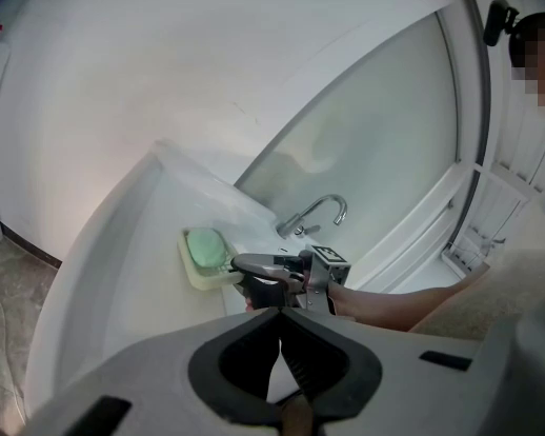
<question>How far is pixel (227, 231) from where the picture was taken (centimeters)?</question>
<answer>Around 43.9 centimeters</answer>
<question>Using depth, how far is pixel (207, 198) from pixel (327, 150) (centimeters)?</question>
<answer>Around 56.7 centimeters</answer>
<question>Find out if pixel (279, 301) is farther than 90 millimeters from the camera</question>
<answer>Yep</answer>
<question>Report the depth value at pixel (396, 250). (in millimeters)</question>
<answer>Around 1316 millimeters</answer>
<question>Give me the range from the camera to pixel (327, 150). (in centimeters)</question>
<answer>Around 68.9 centimeters</answer>
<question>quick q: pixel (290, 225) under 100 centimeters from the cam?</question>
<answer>Yep</answer>
